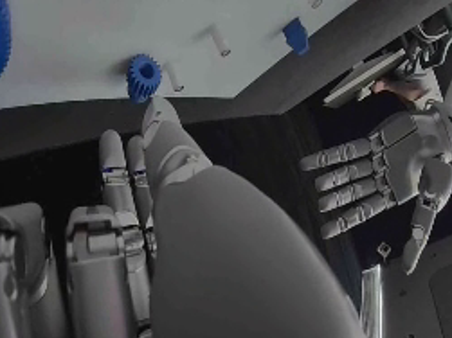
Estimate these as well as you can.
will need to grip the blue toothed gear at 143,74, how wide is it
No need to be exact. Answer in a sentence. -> Side to side, the width of the blue toothed gear at 143,74 is about 2 centimetres.
